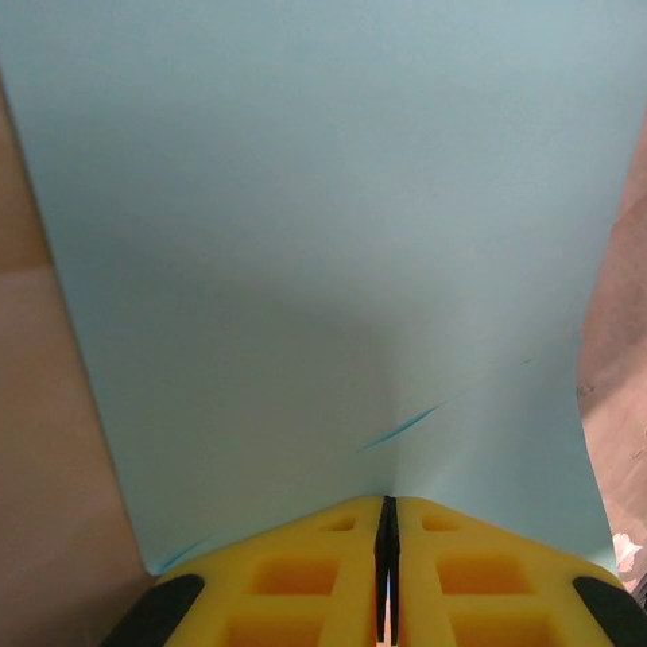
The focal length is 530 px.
(1) If I want the fingers aimed exactly at the creased turquoise-blue paper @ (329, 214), how do I shift them without going forward? Measure in centimeters.
Solution: 0.7 cm to the left and 5.6 cm up, then it's aligned.
(2) What depth does the camera see the creased turquoise-blue paper at? Measure in centimeters.
Solution: The camera is 6.4 cm from the creased turquoise-blue paper.
